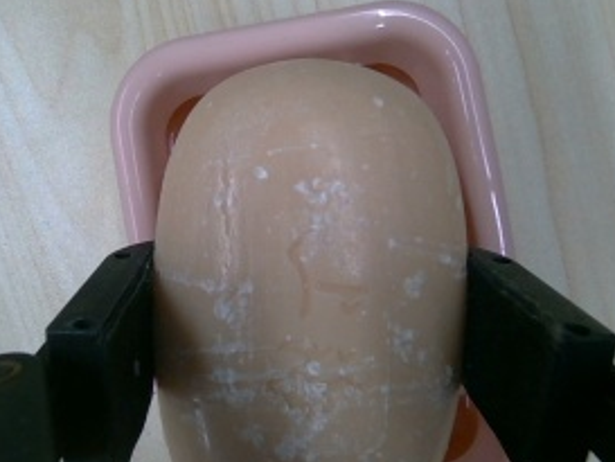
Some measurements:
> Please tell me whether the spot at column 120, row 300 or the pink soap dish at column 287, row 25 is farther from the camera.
the pink soap dish at column 287, row 25
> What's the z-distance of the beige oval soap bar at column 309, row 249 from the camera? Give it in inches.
2.9 in
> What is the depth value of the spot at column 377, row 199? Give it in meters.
0.077 m
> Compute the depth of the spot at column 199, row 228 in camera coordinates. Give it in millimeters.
76 mm
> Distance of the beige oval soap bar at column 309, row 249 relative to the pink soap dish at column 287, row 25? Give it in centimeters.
6.2 cm
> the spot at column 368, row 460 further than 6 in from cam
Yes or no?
no
